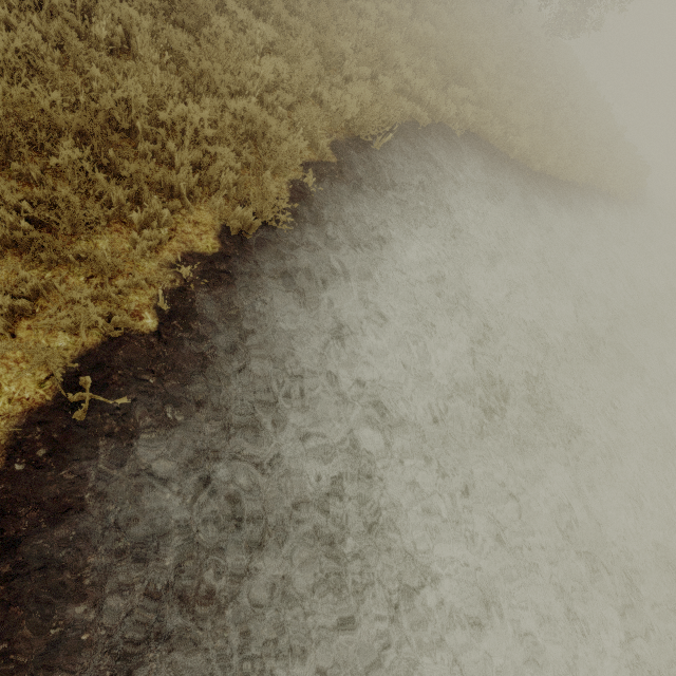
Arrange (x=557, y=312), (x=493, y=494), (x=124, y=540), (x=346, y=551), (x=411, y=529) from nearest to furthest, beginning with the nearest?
(x=124, y=540) < (x=346, y=551) < (x=411, y=529) < (x=493, y=494) < (x=557, y=312)

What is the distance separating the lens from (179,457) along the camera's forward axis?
11.4 feet

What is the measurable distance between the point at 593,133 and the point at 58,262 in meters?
25.1

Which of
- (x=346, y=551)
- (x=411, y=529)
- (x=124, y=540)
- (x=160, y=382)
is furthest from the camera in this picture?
(x=411, y=529)

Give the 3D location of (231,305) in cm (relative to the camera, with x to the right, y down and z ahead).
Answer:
(-139, -42, 444)

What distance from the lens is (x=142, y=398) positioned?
3.51 meters

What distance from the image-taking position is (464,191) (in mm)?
9203

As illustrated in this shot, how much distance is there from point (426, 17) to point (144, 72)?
13.5m

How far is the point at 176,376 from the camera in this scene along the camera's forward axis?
12.3 ft

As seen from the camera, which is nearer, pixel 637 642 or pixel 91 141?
pixel 91 141

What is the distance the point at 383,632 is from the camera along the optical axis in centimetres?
382

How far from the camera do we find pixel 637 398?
9.34 m

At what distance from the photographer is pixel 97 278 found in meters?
3.73

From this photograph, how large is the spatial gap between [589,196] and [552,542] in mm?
15164

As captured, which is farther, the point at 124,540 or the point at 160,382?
the point at 160,382

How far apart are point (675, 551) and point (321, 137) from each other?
11.5 meters

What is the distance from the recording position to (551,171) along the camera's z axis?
42.1 ft

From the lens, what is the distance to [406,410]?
527 centimetres

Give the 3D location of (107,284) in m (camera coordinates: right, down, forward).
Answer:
(-2.42, -0.56, 3.55)

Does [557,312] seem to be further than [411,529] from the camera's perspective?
Yes

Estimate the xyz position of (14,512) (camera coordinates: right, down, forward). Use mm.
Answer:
(-2613, 1411, 2729)

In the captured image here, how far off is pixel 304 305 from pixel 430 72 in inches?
368

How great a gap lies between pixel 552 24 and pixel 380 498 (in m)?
27.6
